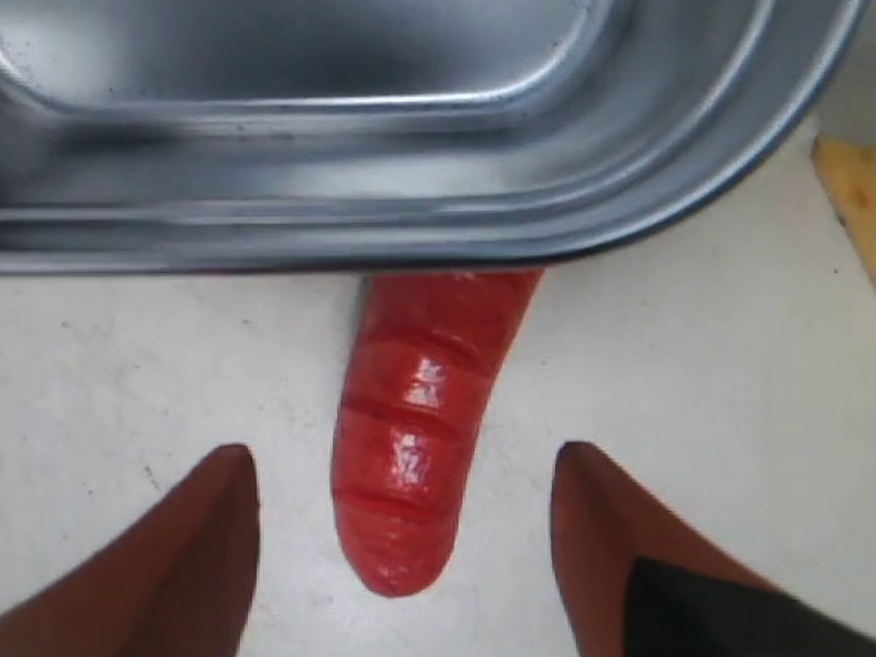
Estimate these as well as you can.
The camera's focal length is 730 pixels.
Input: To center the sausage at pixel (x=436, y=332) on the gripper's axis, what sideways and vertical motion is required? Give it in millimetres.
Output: 5 to the right / 25 up
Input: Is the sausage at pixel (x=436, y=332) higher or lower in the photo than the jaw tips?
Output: higher
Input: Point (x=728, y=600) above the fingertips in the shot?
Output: no
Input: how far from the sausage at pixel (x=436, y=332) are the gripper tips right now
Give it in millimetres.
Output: 28
